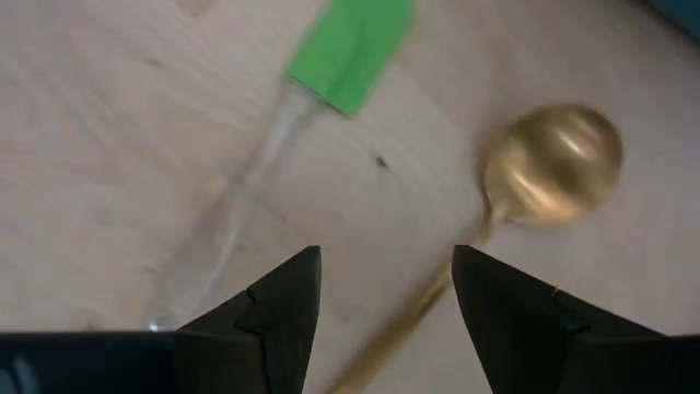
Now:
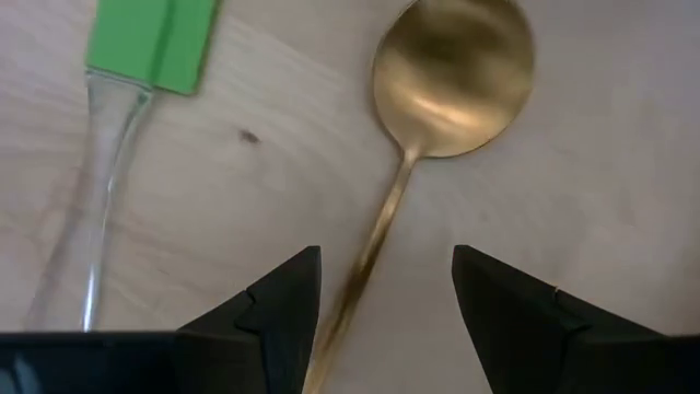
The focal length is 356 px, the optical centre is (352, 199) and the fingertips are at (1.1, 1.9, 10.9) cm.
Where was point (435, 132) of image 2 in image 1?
[523, 204]
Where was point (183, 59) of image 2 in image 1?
[355, 89]
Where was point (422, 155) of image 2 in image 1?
[506, 218]
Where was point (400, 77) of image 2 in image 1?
[513, 156]
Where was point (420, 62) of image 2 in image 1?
[530, 149]
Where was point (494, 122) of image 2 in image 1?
[569, 212]
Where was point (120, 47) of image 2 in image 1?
[314, 66]
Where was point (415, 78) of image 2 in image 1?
[525, 161]
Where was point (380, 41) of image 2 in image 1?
[505, 125]
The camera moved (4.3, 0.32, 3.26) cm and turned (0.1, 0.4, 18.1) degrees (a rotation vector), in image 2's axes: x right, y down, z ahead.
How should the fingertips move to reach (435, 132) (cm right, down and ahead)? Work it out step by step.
In image 1: (523, 204)
Lens distortion: small
With the camera's turn undone = (523, 204) rotated by (-0.1, -0.4, -18.1) degrees = (513, 152)
Disparity in x = 513 − 435 = 78 px
Pixels from centre = 513 − 352 = 161 px
Depth = (focal length × move right − pixels from centre × move ahead) ÷ disparity = (356 × 4.3 − 161 × 3.26) ÷ 78 = (1530.8 − 524.86) ÷ 78 = 1005.94 ÷ 78 = 12.9 cm
Right of the camera = (x − centre x) × depth ÷ focal length = (435 − 352) × 12.9 ÷ 356 = 3.0 cm
Down from the camera = (y − centre y) × depth ÷ focal length = (132 − 199) × 12.9 ÷ 356 = -2.4 cm
Offset = (right, down, depth) − fingertips = (3.0, -2.4, 12.9) − (1.1, 1.9, 10.9) = (1.9, -4.3, 2.0) cm
Between the fingers? no
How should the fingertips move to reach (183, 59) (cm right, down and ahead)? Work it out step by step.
In image 1: (355, 89)
Lens distortion: small
With the camera's turn undone = (355, 89) rotated by (-0.1, -0.4, -18.1) degrees = (318, 95)
Disparity in x = 318 − 183 = 135 px
Pixels from centre = 318 − 352 = -34 px
Depth = (focal length × move right − pixels from centre × move ahead) ÷ disparity = (356 × 4.3 − (-34) × 3.26) ÷ 135 = (1530.8 − (-110.84)) ÷ 135 = 1641.64 ÷ 135 = 12.2 cm
Right of the camera = (x − centre x) × depth ÷ focal length = (183 − 352) × 12.2 ÷ 356 = -5.8 cm
Down from the camera = (y − centre y) × depth ÷ focal length = (59 − 199) × 12.2 ÷ 356 = -4.8 cm
Offset = (right, down, depth) − fingertips = (-5.8, -4.8, 12.2) − (1.1, 1.9, 10.9) = (-6.9, -6.7, 1.3) cm
Between the fingers? no
